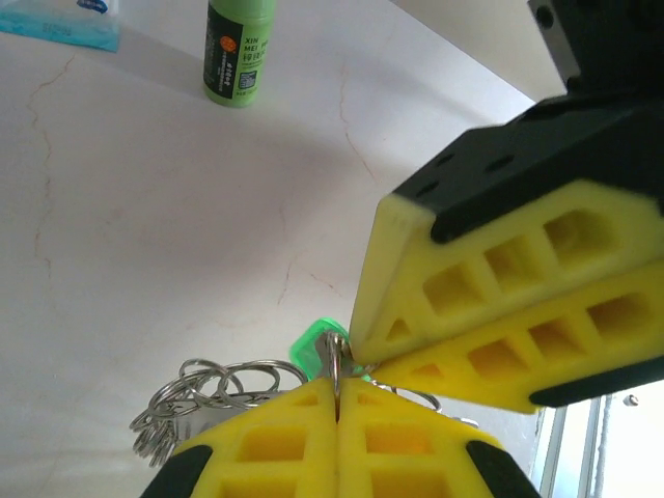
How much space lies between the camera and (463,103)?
50.7 cm

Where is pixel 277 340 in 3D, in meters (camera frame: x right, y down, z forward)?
(-0.038, 0.063, 0.280)

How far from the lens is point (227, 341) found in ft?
0.88

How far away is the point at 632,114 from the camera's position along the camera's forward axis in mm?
60

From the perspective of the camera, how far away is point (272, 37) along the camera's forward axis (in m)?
0.45

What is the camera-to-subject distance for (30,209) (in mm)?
269

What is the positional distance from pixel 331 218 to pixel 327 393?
0.27m

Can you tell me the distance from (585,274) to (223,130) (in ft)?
1.10

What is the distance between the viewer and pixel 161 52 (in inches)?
14.97

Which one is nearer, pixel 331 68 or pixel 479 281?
pixel 479 281

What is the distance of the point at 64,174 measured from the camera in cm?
28.9

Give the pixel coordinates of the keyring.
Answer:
(198, 398)

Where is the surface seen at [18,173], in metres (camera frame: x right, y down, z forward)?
(-0.216, -0.051, 0.278)

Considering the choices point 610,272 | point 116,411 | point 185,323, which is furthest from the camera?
point 185,323

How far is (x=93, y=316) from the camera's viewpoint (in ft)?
0.82

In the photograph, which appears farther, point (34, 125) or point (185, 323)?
point (34, 125)

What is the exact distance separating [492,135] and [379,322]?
50 mm

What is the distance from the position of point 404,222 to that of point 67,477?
0.761ft
